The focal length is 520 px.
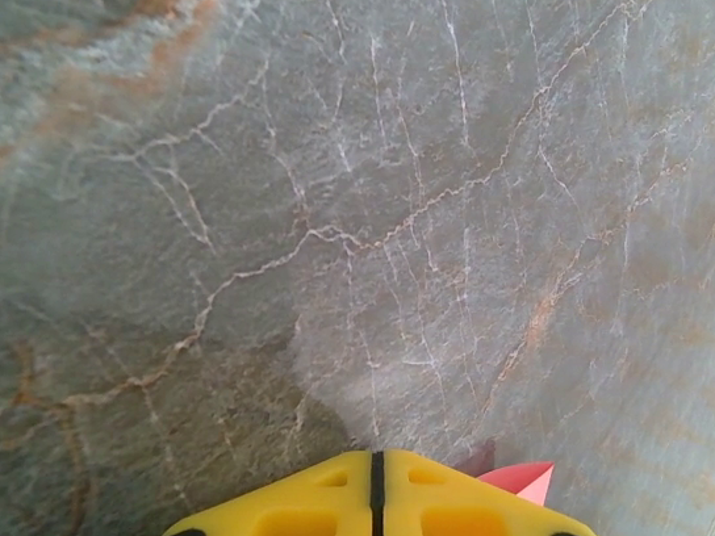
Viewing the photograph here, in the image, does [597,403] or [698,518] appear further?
[698,518]

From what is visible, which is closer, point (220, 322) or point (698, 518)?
point (220, 322)

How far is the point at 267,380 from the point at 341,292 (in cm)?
1.8

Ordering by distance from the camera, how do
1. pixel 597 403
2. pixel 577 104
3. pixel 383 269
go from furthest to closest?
pixel 597 403
pixel 577 104
pixel 383 269

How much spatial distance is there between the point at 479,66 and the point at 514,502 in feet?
0.249

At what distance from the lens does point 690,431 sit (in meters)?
0.339

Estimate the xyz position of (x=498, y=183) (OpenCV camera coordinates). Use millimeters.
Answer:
(30, -18, 110)

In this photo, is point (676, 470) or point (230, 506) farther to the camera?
point (676, 470)

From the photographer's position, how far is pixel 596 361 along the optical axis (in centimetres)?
17.5

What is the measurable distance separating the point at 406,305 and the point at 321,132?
0.037m

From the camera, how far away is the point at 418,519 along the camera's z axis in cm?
6.7

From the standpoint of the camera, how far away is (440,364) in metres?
0.107

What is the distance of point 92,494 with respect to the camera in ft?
0.197

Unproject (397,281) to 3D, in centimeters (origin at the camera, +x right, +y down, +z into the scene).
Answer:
(0.7, 0.3, 9.2)

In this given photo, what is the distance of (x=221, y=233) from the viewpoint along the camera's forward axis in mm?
66

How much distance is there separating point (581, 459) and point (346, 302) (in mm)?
146

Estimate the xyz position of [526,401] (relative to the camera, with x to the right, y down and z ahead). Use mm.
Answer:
(47, 37, 141)

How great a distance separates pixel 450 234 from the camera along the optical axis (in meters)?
0.101

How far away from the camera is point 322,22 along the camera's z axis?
0.234 feet

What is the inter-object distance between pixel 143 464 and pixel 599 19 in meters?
0.141

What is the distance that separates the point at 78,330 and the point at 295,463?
0.041 meters

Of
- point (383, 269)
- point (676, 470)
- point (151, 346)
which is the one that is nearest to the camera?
point (151, 346)

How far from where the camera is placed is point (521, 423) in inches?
5.54
